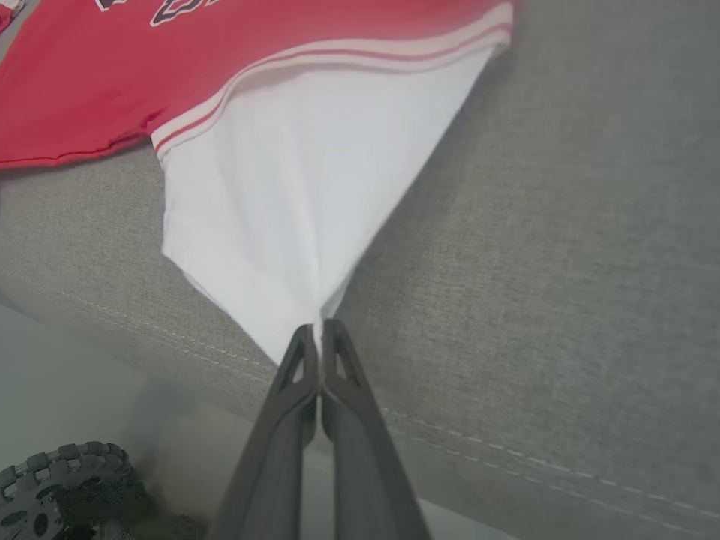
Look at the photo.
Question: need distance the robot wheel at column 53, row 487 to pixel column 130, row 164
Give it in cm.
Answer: Best guess: 45.1 centimeters.

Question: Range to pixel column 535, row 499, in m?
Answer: Maybe 0.104 meters.

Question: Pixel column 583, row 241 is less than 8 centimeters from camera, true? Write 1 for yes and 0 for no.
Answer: 0

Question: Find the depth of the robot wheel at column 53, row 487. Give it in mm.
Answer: Looks like 394 millimeters.

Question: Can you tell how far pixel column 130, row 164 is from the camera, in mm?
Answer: 184 millimeters.

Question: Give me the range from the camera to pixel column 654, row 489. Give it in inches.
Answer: That's 3.7 inches.

